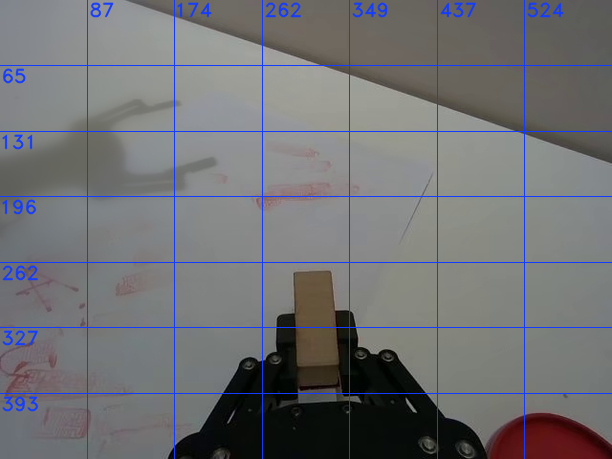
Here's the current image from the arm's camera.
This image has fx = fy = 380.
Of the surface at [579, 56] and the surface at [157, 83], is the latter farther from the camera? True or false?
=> true
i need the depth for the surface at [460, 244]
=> 24.5 cm
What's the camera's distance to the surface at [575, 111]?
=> 30.4 cm
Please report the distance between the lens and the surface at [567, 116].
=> 30.9 cm
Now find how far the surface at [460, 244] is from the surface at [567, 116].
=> 16.9 cm
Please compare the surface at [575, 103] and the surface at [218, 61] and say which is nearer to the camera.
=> the surface at [575, 103]
